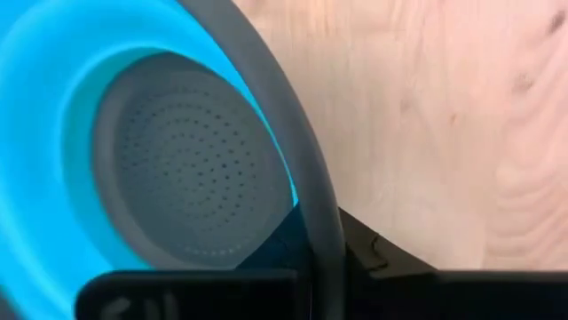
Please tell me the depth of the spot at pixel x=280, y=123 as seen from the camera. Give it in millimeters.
About 69 mm from the camera.

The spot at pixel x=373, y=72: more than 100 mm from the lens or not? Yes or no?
yes

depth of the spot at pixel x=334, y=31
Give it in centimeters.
I'd say 14.6 cm.

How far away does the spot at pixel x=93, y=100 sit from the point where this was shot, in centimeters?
Roughly 16.2 cm.

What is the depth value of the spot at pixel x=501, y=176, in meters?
Approximately 0.146 m.

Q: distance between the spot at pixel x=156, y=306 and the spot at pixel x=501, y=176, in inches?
Roughly 6.6 in in a straight line.

